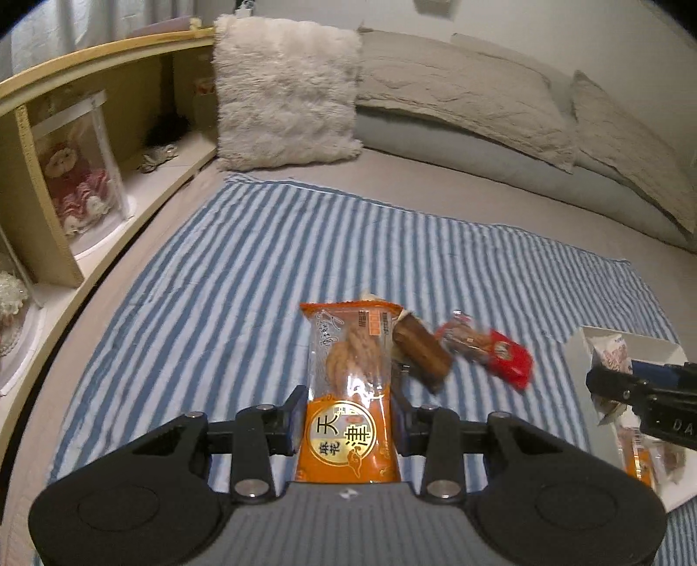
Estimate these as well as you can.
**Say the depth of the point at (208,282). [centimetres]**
Approximately 36.9 centimetres.

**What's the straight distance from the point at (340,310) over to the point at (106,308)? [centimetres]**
Approximately 34.5 centimetres.

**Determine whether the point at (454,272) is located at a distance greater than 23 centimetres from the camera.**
Yes.

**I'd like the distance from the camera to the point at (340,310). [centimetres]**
Approximately 16.5 centimetres.

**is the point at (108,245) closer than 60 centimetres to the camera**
Yes.

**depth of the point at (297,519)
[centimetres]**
Approximately 5.2 centimetres.

